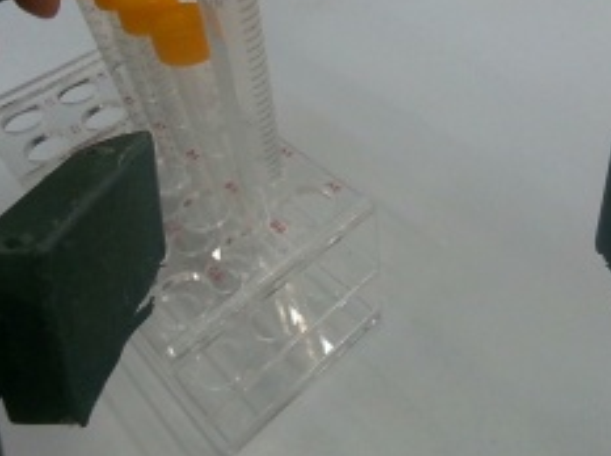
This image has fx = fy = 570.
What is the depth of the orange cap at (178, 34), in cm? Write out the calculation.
Physical span ~ 1.8 cm
Endpoints: (173, 7), (184, 64)
Span in pixels = sqrt((184 - 173)**2 + (64 - 7)**2) = 58 px
Distance = focal length * physical span / span in pixels = 570 * 1.8 / 58 = 17.7 cm
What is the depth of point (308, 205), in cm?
18.6
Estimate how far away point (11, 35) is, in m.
0.404
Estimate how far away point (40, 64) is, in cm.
37.7
